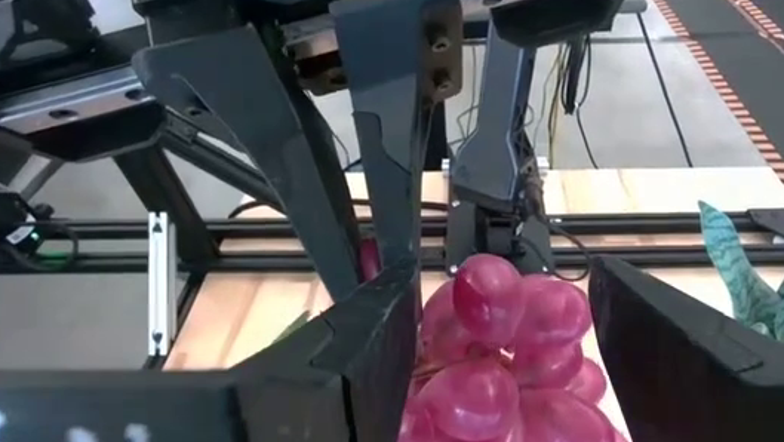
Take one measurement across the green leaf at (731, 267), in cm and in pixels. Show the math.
Physical span: about 9.6 cm
Edges: (699, 216), (768, 324)
Span in the image = sqrt((768 - 699)^2 + (324 - 216)^2) = 128 px
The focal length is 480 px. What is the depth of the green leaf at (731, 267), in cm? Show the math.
Distance from the camera = focal length * physical span / span in the image = 480 * 9.6 / 128 = 36.0 cm
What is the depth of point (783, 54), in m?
2.734
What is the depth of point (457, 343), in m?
0.118
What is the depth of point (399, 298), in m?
0.082
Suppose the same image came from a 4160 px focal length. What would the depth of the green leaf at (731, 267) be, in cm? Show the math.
Distance from the camera = focal length * physical span / span in the image = 4160 * 9.6 / 128 = 312.0 cm
